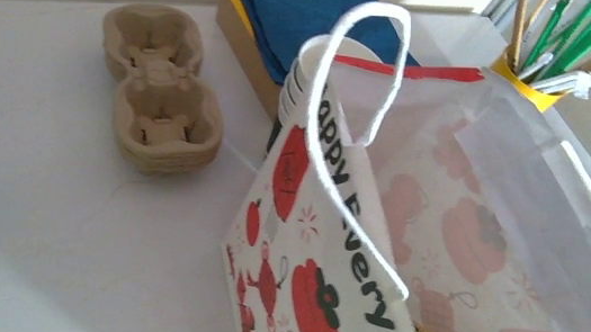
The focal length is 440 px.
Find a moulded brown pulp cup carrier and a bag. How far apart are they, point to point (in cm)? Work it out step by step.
Moulded brown pulp cup carrier: at (167, 114), depth ≈ 48.2 cm
Bag: at (337, 200), depth ≈ 14.5 cm
Gap across the image ≈ 14.1 cm
Depth gap = 48.2 − 14.5 = 33.7 cm
Total distance = √(gap across the image² + depth gap²) = √(14.1² + 33.7²) = 36.5 cm
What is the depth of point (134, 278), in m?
0.417
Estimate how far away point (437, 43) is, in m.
0.745
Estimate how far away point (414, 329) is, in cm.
16.8
